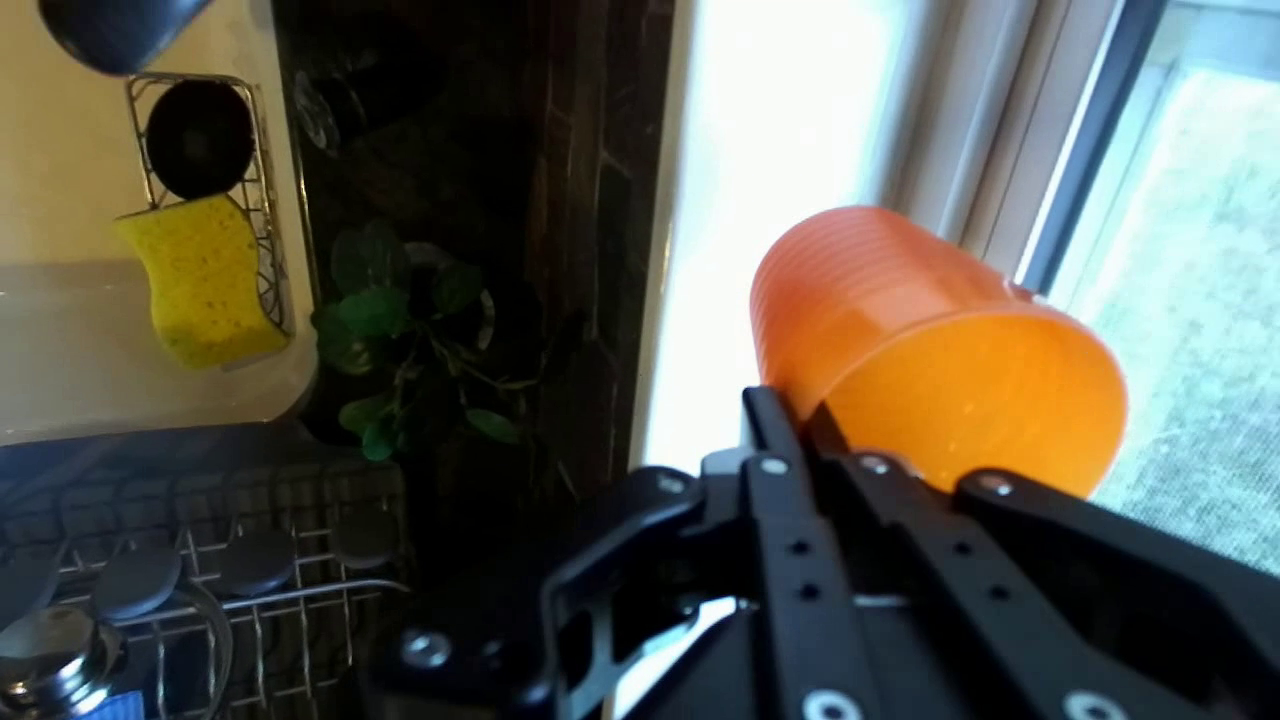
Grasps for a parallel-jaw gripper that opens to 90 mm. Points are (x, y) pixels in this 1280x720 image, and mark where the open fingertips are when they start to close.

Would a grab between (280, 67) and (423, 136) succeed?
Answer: Yes

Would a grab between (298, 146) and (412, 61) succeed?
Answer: No

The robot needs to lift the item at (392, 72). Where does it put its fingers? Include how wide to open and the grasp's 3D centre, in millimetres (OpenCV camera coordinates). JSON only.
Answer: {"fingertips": [[345, 32], [401, 144]], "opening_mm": 53, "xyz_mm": [-127, -128, 344]}

